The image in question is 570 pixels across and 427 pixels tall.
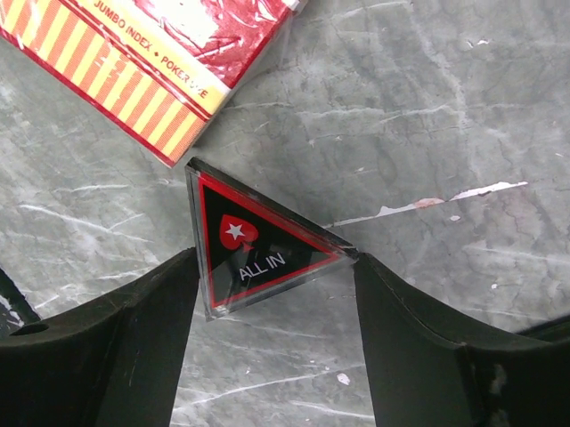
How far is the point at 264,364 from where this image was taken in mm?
187

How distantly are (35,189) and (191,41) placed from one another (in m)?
0.098

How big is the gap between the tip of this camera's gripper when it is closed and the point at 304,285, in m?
0.020

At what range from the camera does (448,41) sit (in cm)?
11.2

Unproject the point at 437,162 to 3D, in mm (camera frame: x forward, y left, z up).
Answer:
(129, -52, 17)

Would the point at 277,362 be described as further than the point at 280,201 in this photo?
Yes

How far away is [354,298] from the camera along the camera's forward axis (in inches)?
6.35

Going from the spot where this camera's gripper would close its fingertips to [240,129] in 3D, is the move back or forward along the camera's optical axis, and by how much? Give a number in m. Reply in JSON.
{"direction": "back", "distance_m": 0.018}

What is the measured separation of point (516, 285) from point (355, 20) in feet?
0.380

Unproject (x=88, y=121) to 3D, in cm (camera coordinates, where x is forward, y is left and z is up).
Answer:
(13.7, 6.9, 3.3)

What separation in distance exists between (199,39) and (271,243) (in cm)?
7.4

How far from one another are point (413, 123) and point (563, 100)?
4.5cm

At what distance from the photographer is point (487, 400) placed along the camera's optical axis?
0.177 ft

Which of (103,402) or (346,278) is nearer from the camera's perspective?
(103,402)

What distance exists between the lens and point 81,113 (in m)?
0.135

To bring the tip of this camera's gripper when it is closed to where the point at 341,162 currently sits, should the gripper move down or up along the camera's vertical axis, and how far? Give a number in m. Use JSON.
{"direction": "up", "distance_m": 0.036}

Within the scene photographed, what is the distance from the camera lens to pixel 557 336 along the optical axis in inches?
5.86

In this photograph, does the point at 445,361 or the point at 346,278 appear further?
the point at 346,278

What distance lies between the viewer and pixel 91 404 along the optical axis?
0.071 metres

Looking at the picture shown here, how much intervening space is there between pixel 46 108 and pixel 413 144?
128 mm

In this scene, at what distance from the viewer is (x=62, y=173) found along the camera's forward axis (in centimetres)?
14.8

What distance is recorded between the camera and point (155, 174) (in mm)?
144

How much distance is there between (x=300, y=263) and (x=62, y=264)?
0.106 metres

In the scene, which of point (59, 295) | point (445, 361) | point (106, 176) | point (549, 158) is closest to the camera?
point (445, 361)

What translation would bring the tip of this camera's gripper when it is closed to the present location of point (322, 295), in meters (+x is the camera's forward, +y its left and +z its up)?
(0.013, -0.020, -0.017)

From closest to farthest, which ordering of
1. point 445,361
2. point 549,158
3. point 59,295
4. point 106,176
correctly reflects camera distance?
point 445,361 → point 549,158 → point 106,176 → point 59,295

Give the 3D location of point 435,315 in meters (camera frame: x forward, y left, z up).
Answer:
(0.084, -0.033, -0.022)
